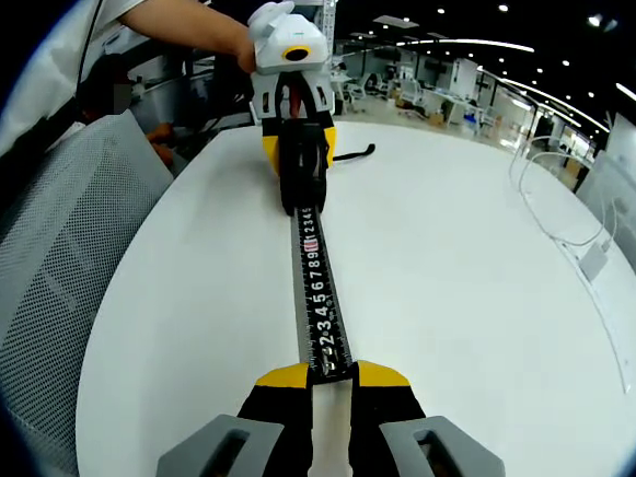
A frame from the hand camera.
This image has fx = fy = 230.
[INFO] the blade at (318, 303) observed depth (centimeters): 14.6
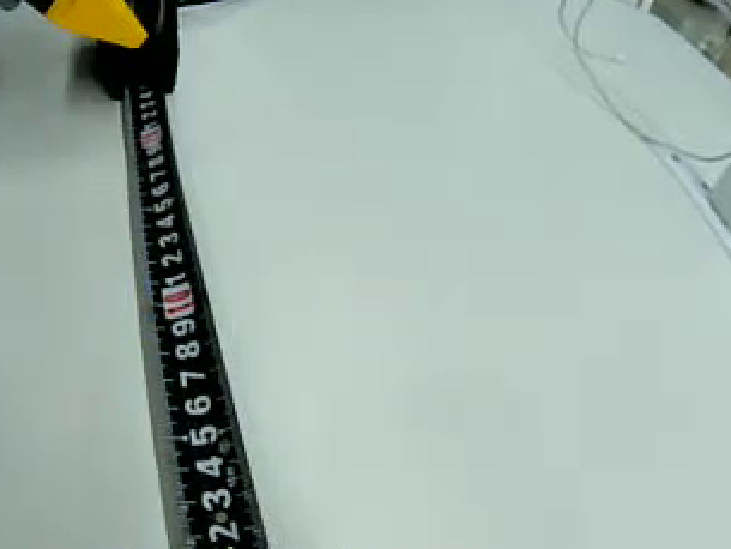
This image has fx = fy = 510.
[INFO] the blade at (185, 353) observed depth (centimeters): 15.5
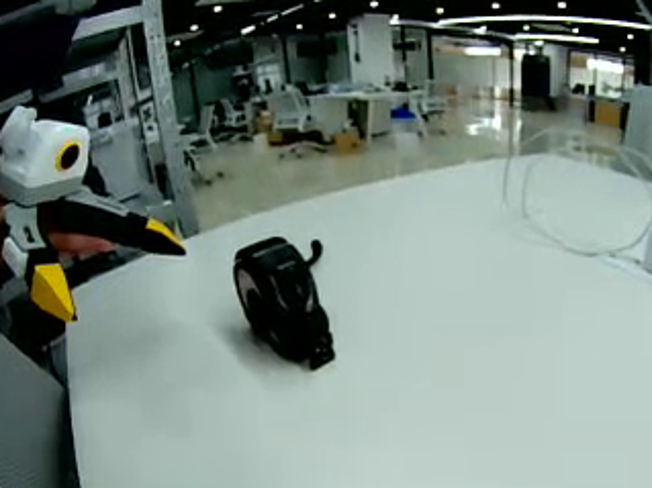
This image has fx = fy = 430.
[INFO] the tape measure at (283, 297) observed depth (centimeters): 32.3
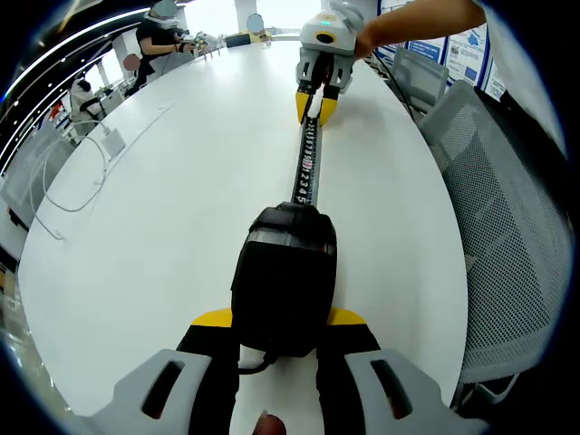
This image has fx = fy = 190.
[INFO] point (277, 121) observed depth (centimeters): 28.7
